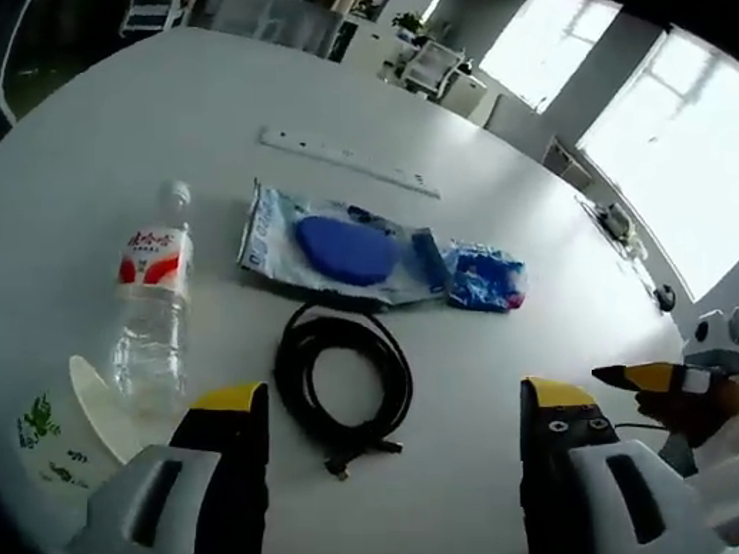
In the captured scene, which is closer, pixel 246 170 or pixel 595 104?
pixel 246 170

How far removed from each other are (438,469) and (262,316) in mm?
186

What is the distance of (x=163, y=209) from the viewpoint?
0.646 feet

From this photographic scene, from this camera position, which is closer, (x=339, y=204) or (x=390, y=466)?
(x=390, y=466)

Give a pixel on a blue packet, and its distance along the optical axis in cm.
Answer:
[483, 277], 36.4 cm

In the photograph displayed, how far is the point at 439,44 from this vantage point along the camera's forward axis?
2.369 m

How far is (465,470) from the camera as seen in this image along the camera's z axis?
0.210 m

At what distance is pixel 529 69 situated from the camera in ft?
8.604

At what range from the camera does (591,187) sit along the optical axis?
1973 mm

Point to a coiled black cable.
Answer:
(343, 384)

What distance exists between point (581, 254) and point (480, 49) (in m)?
4.428

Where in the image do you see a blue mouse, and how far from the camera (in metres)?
(336, 249), 0.285 metres

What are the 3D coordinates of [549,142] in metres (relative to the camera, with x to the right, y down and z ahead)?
(0.954, -0.711, 1.286)

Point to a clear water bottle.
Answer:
(150, 299)

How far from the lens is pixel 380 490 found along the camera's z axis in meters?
0.179

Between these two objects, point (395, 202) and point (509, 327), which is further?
point (395, 202)

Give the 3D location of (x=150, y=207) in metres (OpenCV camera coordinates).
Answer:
(-0.213, -0.060, 0.230)

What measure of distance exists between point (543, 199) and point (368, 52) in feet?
8.643

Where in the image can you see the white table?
(100,170)

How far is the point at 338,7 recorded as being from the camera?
5.423 ft

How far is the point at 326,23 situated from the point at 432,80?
2493 mm

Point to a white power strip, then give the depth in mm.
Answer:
(346, 163), 409 mm

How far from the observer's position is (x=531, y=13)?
2470 mm
